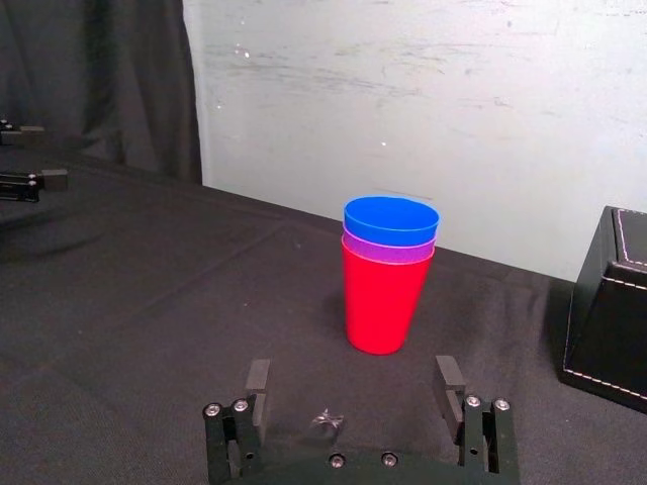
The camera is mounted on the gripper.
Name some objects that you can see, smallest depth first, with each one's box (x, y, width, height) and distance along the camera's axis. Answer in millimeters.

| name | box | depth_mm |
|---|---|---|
| purple plastic cup | [342, 227, 94, 37] | 251 |
| black leather box | [560, 207, 87, 205] | 253 |
| red plastic cup | [342, 243, 92, 112] | 264 |
| blue plastic cup | [344, 196, 96, 51] | 291 |

